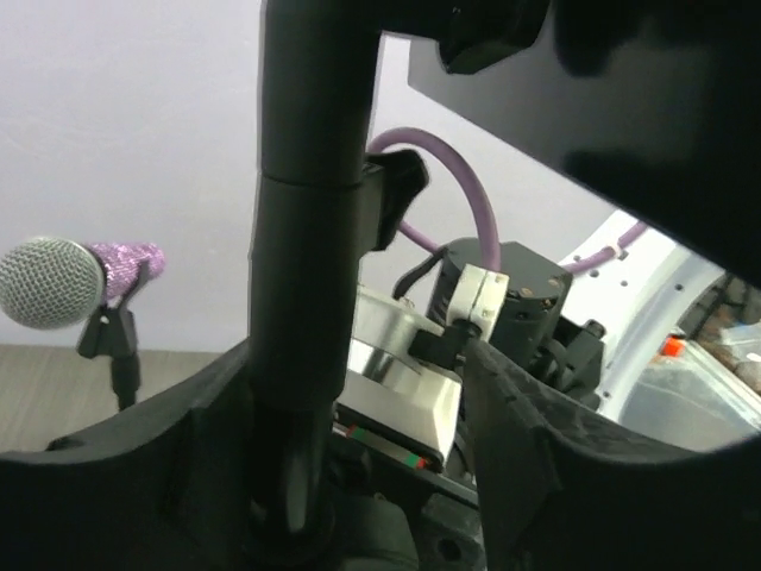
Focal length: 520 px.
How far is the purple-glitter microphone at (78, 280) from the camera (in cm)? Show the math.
True size ≈ 4.2 cm
Edges: (76, 323), (81, 244)
Apparent size = sqrt((81 - 76)^2 + (323 - 244)^2) = 79 px
Depth = focal length * true size / apparent size = 520 * 4.2 / 79 = 27.6 cm
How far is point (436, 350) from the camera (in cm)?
15.3
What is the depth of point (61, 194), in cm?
56.5
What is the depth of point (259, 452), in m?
0.113
